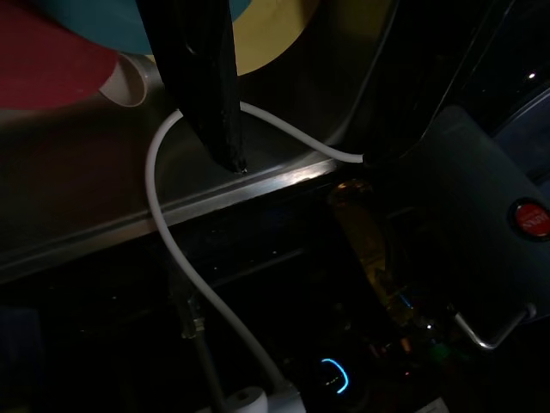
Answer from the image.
What's the depth to the surface at (351, 68) in cm? Just the number.
36.6
What's the depth to the white cup near (130, 81) in cm? Just the number.
42.5
What's the depth to the surface at (298, 58) in cm? Just the number.
42.2
What's the depth to the surface at (324, 153) in cm? Just the number.
42.4
What's the depth to the surface at (279, 192) in cm? Just the number.
45.9
What's the depth to the surface at (222, 314) in cm? Just the number.
37.3
Measure the white cup near (130, 81) to the surface at (479, 143), straight line. Give it in cm. Just the number.
42.6
